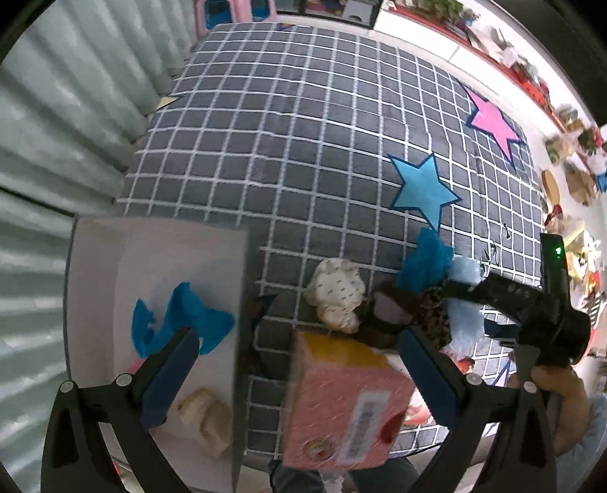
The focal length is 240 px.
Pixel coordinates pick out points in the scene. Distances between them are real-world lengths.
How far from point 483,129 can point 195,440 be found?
73.6cm

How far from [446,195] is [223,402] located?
16.44 inches

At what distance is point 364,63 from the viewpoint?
1.091ft

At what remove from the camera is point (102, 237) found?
0.213 m

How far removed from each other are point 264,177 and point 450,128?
1.128 ft

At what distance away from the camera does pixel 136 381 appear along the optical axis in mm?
58

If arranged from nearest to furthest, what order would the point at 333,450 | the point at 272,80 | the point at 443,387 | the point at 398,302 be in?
the point at 443,387, the point at 333,450, the point at 398,302, the point at 272,80

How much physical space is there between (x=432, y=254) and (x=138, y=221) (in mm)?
298

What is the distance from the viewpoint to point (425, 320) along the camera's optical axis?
0.727ft

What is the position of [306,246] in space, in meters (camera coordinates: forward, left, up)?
(0.278, -0.003, 0.000)

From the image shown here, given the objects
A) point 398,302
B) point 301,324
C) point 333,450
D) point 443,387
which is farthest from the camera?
point 301,324

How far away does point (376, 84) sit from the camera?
0.327 meters

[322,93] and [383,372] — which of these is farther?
[322,93]

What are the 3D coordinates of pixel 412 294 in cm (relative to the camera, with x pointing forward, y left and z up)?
(22.6, -11.3, -4.9)

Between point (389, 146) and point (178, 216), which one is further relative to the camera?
point (389, 146)

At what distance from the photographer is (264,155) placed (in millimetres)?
289

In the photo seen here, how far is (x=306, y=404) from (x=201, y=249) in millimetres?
207

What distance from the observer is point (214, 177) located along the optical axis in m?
0.280

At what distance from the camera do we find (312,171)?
29.3 centimetres

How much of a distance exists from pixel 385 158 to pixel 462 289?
8.06 inches

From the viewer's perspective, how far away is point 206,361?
24.0 centimetres

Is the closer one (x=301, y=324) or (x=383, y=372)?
(x=383, y=372)

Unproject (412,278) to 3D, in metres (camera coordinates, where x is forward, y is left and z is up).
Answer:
(0.246, -0.122, -0.035)
